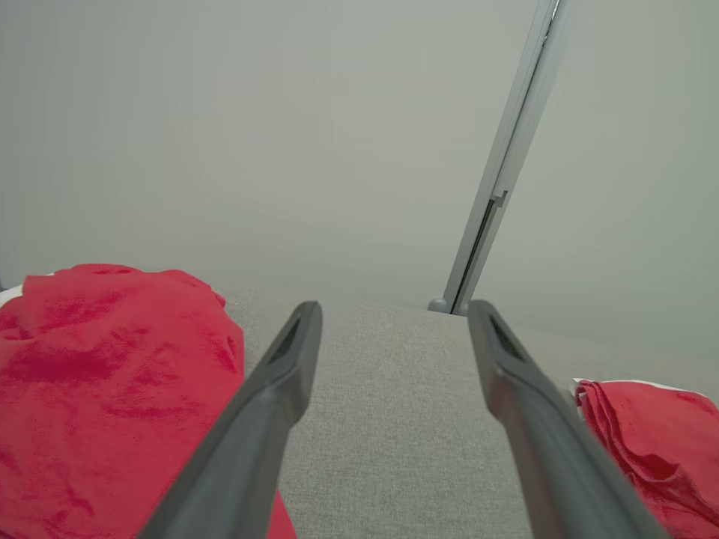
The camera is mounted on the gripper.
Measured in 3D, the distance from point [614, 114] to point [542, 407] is 79 cm.
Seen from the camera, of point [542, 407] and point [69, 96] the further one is point [69, 96].
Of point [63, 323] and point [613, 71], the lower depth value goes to point [63, 323].
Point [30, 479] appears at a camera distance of 19 cm.
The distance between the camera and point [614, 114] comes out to 64 cm.
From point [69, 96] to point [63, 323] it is 62 cm.
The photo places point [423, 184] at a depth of 71 cm.
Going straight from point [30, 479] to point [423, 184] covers 66 cm.
